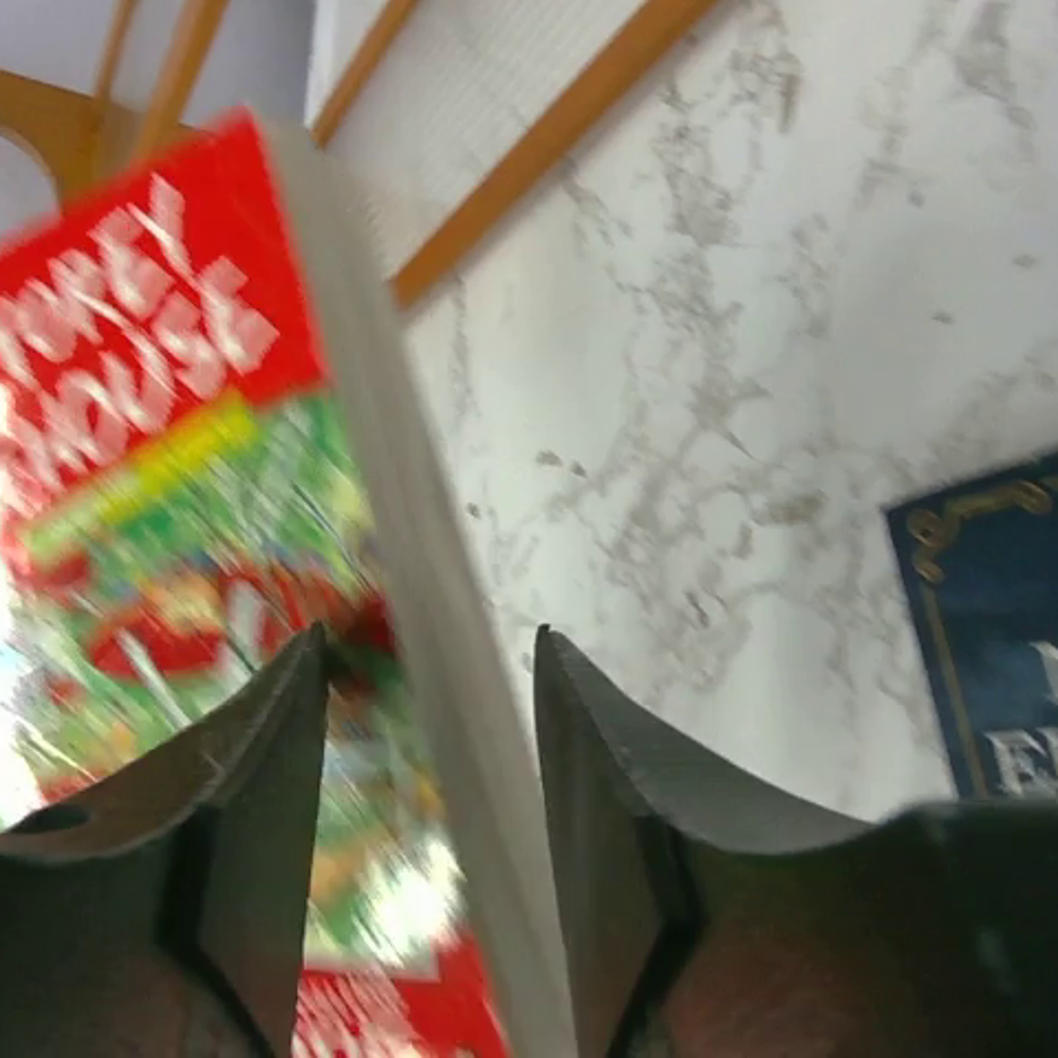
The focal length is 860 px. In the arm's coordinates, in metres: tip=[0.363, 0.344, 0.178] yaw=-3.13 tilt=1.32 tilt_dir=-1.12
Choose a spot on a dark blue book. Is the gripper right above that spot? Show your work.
Dark blue book: pixel (1023, 560)
Where the gripper would land: (432, 651)
Offset right in the image ≈ 0.030 m
Offset up in the image ≈ 0.023 m
Image right, in the arm's axes = (cos(yaw), sin(yaw)) = (cos(-3.13), sin(-3.13)) = (-1.000, -0.012)
Image up, in the arm's axes = (-sin(yaw), cos(yaw)) = (0.012, -1.000)
Move = offset right × image right + offset up × image up = 0.030 × (-1.000, -0.012) + 0.023 × (0.012, -1.000) = (-0.030, -0.023) m
Goal = tip + move = (0.363, 0.344) + (-0.030, -0.023) = (0.333, 0.321) m
Distance to move = √((-0.030)² + (-0.023)²) = 0.038 m
Lined up (within 0.02 m)? 0.038 ≥ 0.02, so no
